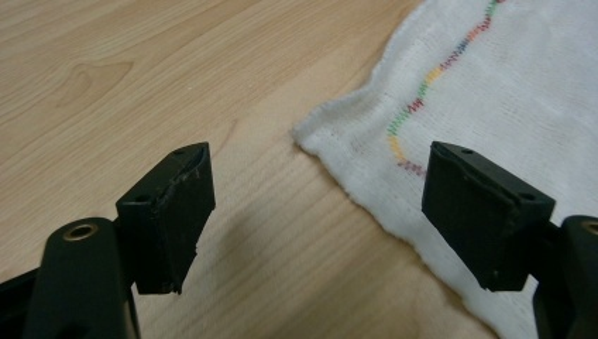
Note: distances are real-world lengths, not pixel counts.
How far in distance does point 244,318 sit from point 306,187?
0.168 feet

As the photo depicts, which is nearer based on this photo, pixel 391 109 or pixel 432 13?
pixel 391 109

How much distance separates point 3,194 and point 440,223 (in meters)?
0.160

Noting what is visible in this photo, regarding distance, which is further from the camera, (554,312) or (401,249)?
(401,249)

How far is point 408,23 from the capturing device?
0.162m

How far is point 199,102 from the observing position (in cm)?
13.9

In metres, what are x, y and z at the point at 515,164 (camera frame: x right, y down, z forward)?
(0.089, -0.002, 0.125)

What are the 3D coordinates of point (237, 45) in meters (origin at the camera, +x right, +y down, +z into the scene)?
(-0.031, -0.062, 0.154)

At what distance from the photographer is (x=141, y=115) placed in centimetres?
13.6

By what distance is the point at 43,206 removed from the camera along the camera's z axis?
11.7cm

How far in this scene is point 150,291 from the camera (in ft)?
0.238

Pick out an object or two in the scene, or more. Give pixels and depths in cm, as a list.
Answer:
- cloth [508, 85]: 14.4 cm

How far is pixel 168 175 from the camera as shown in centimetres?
7.8

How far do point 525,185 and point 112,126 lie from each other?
0.150 meters

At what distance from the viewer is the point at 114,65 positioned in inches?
5.84

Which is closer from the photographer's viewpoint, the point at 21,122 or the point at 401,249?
the point at 401,249

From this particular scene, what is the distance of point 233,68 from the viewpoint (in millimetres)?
148

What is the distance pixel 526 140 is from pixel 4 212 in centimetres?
21.2
